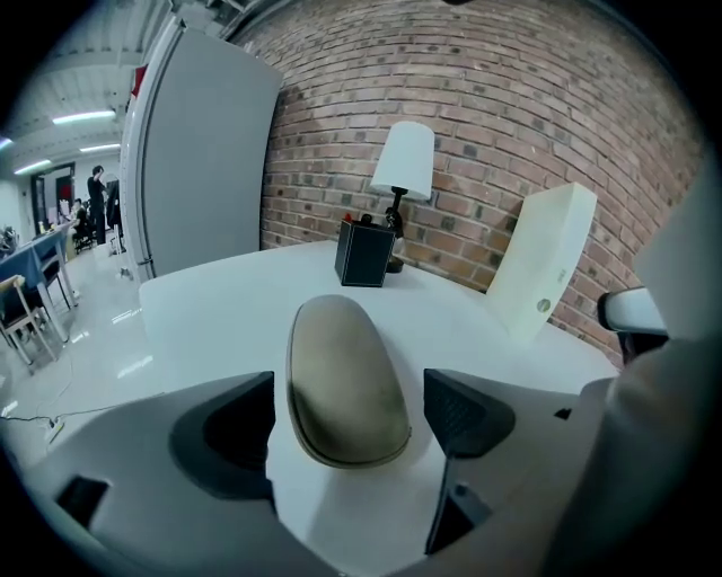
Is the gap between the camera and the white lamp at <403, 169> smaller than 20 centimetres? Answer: no
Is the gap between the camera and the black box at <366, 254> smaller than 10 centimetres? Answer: no
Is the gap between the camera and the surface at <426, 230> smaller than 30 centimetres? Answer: no
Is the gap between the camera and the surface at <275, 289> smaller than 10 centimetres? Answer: no
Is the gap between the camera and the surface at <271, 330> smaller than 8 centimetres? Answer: no
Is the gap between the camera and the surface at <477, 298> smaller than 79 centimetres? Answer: yes
